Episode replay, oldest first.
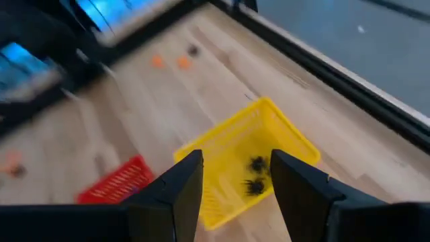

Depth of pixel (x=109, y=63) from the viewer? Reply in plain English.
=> Pixel (x=109, y=63) appears at a camera distance of 54.3 cm.
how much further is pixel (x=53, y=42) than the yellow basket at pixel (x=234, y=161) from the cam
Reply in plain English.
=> Taking the yellow basket at pixel (x=234, y=161) as the reference, pixel (x=53, y=42) is farther away by 11.6 cm.
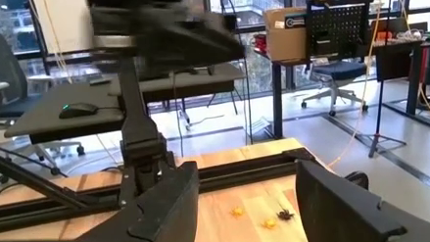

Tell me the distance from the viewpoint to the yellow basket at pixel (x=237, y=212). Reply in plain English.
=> The depth at the yellow basket at pixel (x=237, y=212) is 61.7 cm.
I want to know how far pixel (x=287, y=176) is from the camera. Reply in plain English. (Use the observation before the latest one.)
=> Pixel (x=287, y=176) has a depth from the camera of 8.5 cm.
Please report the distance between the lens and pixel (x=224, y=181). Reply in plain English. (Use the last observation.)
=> The depth of pixel (x=224, y=181) is 70.6 cm.
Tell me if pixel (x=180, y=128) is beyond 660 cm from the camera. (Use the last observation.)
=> No.
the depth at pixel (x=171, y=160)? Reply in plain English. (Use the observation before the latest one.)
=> Pixel (x=171, y=160) is at a depth of 36.0 cm.
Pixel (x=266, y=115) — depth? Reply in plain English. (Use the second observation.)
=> The range from the camera to pixel (x=266, y=115) is 333.8 cm.
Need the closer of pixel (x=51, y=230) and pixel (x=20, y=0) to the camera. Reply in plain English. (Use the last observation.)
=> Of pixel (x=51, y=230) and pixel (x=20, y=0), the camera is closer to pixel (x=51, y=230).
